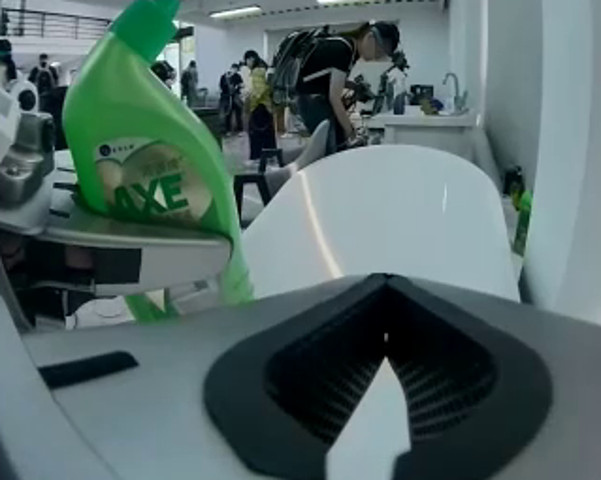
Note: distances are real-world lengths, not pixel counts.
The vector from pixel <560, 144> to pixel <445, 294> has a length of 0.444 m.
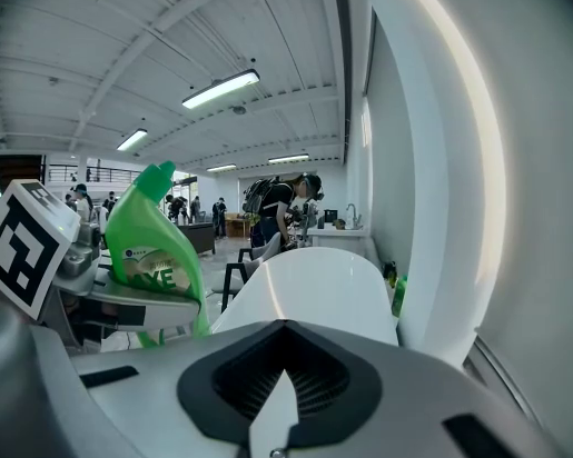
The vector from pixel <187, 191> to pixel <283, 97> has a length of 3.129 m.
